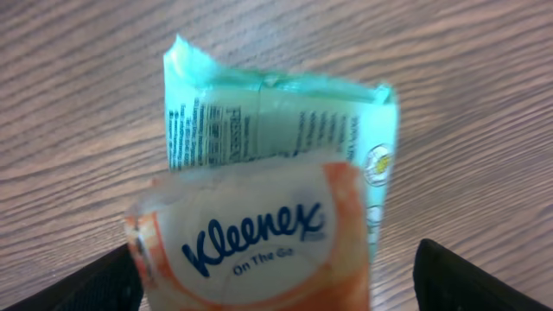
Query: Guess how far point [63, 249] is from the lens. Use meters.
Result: 0.188 m
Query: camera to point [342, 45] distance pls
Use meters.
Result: 0.184 m
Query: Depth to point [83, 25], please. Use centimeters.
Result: 16.8 cm
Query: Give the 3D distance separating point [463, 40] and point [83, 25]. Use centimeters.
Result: 24.6 cm
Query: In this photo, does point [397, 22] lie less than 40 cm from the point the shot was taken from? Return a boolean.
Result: true
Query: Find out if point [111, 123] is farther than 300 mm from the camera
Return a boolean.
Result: false
